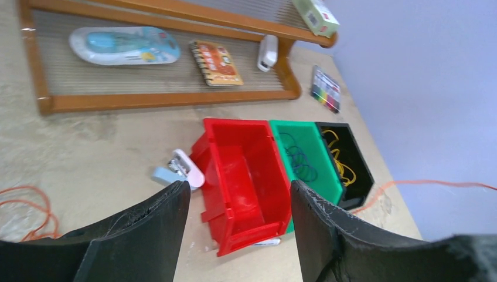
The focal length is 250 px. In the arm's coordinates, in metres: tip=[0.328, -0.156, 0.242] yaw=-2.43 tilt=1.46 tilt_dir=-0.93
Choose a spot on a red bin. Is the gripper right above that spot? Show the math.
Red bin: at (235, 155)
Going straight down, the gripper lands at: (145, 253)
Offset right in the image ≈ 0.113 m
Offset up in the image ≈ 0.174 m
Image right, in the arm's axes = (cos(yaw), sin(yaw)) = (cos(-2.43), sin(-2.43)) = (-0.757, -0.653)
Image up, in the arm's axes = (-sin(yaw), cos(yaw)) = (0.653, -0.757)
Move = offset right * image right + offset up * image up = 0.113 * (-0.757, -0.653) + 0.174 * (0.653, -0.757) = (0.028, -0.206) m
New position = tip + move = (0.328, -0.156) + (0.028, -0.206) = (0.356, -0.362) m
Length of the move = sqrt(0.028^2 + (-0.206)^2) = 0.208 m
Lined up (within 0.02 m)? 0.208 >= 0.02, so no
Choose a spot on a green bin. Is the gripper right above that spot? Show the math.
Green bin: at (297, 135)
Going straight down, the gripper lands at: (145, 253)
Offset right in the image ≈ 0.220 m
Offset up in the image ≈ 0.229 m
Image right, in the arm's axes = (cos(yaw), sin(yaw)) = (cos(-2.43), sin(-2.43)) = (-0.757, -0.653)
Image up, in the arm's axes = (-sin(yaw), cos(yaw)) = (0.653, -0.757)
Move = offset right * image right + offset up * image up = 0.220 * (-0.757, -0.653) + 0.229 * (0.653, -0.757) = (-0.017, -0.317) m
New position = tip + move = (0.328, -0.156) + (-0.017, -0.317) = (0.311, -0.473) m
Length of the move = sqrt((-0.017)^2 + (-0.317)^2) = 0.317 m
Lined up (within 0.02 m)? 0.317 >= 0.02, so no
